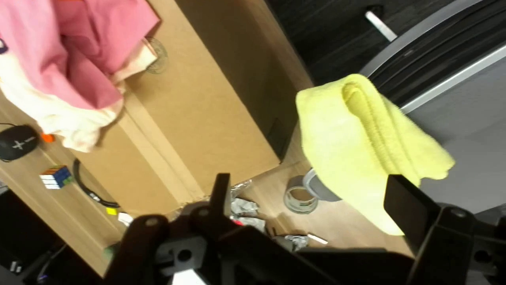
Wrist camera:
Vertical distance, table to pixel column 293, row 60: 0.0cm.
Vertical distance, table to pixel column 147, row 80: 26.8cm.
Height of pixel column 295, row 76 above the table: 0.0cm.
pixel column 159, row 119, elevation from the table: 26.8cm.
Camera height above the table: 62.6cm.
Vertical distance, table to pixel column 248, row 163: 26.8cm.
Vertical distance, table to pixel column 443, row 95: 34.1cm.
